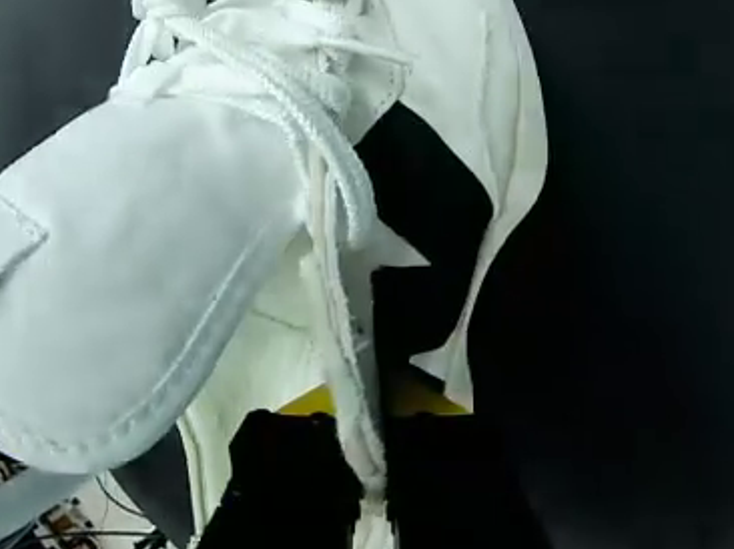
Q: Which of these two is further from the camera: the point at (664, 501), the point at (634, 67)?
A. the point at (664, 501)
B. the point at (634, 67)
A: A
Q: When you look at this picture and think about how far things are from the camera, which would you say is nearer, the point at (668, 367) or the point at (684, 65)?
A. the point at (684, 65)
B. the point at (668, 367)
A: A
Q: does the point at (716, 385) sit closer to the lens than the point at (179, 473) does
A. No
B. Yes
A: B
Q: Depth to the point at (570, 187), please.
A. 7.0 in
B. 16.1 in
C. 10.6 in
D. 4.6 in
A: A
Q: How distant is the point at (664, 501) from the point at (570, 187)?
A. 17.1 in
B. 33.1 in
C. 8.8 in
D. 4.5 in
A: C
